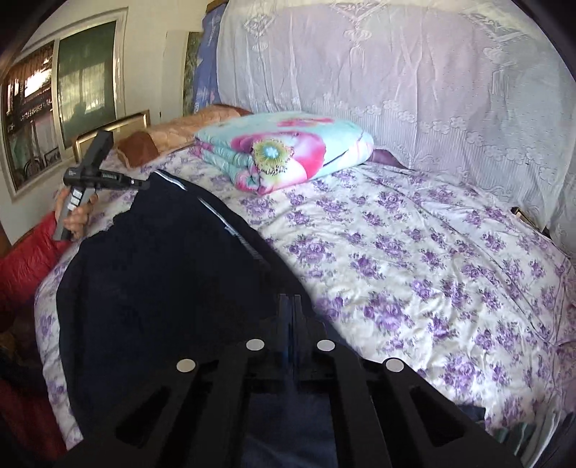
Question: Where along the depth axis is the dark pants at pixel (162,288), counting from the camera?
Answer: Maybe 252mm.

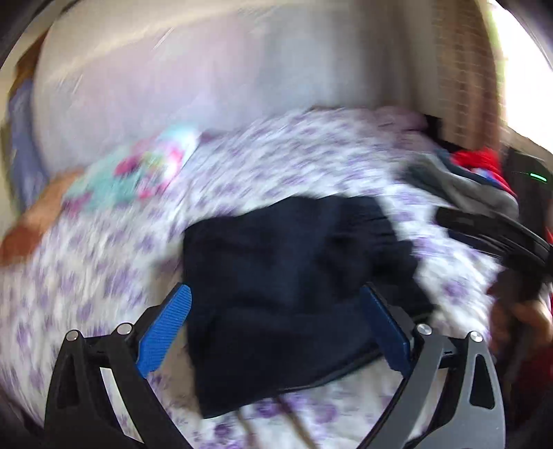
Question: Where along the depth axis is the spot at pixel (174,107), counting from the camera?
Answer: Maybe 701mm.

